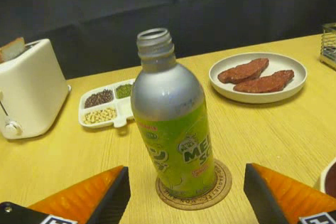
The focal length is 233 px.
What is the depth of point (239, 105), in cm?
38.7
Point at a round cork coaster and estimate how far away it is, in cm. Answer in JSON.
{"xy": [194, 194], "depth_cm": 21.8}
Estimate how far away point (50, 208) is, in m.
0.08
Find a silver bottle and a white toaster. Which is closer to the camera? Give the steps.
Silver bottle: at (172, 116), depth ≈ 16.1 cm
White toaster: at (20, 87), depth ≈ 31.6 cm
Depths: 16.1 < 31.6
Closer to the camera: silver bottle
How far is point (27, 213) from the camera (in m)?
0.06
